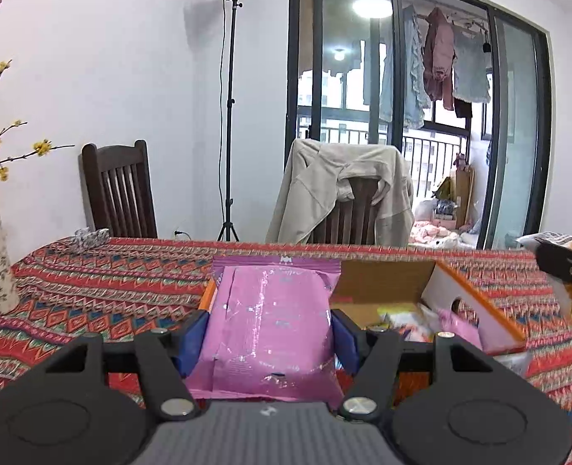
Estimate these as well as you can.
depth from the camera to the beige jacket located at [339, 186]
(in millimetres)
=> Approx. 1198 millimetres
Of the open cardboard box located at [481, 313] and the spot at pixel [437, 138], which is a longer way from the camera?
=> The spot at pixel [437, 138]
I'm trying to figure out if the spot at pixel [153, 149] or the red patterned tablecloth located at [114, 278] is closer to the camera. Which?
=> The red patterned tablecloth located at [114, 278]
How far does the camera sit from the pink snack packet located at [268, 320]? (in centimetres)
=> Approx. 13.3 centimetres
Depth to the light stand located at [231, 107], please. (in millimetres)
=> Approx. 1616 millimetres
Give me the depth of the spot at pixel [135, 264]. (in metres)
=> Approx. 0.536 metres
